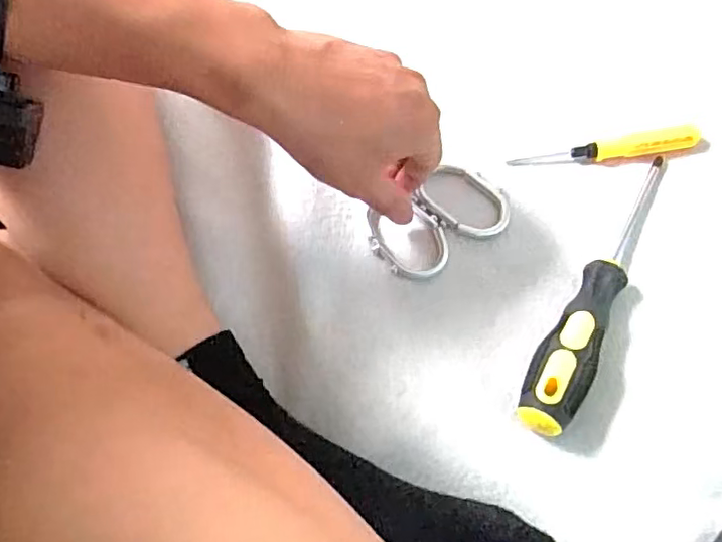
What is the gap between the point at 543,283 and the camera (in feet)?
1.21

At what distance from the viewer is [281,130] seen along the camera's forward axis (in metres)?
0.28

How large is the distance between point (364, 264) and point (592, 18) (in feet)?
2.01

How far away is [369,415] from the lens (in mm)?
327

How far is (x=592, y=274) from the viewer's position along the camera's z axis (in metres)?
0.35

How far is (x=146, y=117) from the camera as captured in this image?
0.979ft

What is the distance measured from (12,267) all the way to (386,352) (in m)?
0.20

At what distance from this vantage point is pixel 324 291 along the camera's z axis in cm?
35.8

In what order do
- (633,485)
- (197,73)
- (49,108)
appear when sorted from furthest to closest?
(633,485) > (49,108) > (197,73)

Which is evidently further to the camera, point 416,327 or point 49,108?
point 416,327

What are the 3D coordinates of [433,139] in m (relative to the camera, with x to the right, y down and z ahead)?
(0.039, -0.071, 0.326)

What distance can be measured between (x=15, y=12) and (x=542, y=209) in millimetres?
295

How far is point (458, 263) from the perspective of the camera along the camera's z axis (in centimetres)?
37.6

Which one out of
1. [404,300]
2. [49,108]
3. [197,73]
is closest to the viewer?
[197,73]

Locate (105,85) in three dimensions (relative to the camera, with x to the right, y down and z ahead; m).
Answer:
(-0.121, -0.088, 0.288)

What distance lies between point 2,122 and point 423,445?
24.8cm

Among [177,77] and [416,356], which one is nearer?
[177,77]

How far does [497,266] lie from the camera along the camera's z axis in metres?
0.37

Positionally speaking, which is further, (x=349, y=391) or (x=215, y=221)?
(x=215, y=221)

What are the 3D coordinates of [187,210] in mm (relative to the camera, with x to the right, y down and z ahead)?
(-108, -38, 379)

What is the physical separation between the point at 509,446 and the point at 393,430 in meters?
0.06

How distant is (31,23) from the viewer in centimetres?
23.3

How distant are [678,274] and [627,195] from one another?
2.30 inches
